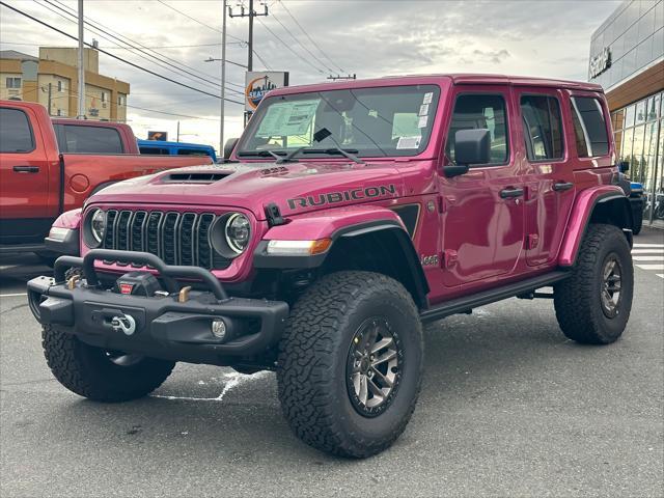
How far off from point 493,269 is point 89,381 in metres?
2.58

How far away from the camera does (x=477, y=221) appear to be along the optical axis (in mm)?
4855

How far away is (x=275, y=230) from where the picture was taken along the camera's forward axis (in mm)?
3615

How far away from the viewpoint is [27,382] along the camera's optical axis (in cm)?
527

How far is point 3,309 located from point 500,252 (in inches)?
207

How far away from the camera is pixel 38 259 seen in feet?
38.2

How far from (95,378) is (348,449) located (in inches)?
66.4

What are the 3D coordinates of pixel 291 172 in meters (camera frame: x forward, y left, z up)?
(4.20, 0.22, 0.41)

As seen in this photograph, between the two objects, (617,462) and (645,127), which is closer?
(617,462)

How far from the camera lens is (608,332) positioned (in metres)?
6.22

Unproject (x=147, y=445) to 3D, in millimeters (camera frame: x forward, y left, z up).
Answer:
(4094, 959, -1024)

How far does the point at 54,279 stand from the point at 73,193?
541 centimetres

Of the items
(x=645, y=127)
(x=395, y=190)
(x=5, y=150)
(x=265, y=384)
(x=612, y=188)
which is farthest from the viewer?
(x=645, y=127)

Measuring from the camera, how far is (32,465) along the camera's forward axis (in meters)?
3.82

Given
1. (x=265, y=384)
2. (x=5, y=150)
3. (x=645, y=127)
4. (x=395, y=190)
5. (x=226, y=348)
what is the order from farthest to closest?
(x=645, y=127)
(x=5, y=150)
(x=265, y=384)
(x=395, y=190)
(x=226, y=348)

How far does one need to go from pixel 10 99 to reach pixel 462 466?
25.6 feet

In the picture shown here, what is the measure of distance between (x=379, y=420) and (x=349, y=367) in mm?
376

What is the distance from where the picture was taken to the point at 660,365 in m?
5.71

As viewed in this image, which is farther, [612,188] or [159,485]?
[612,188]

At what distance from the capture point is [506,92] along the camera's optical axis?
542 centimetres

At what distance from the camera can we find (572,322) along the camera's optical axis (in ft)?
20.0

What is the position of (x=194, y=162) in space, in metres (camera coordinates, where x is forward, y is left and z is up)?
(10.16, 1.78, 1.12)

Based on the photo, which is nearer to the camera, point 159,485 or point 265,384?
point 159,485
